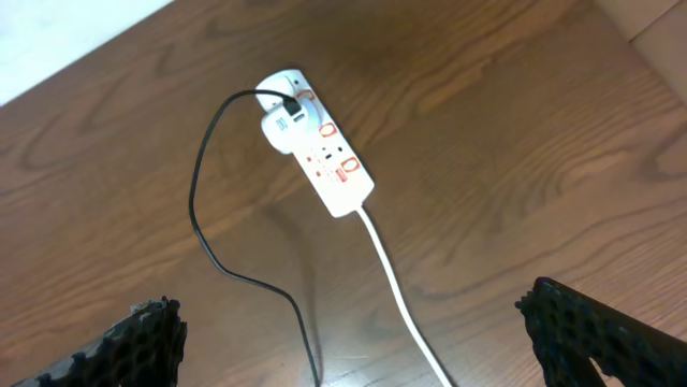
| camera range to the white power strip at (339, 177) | 42.7 cm |
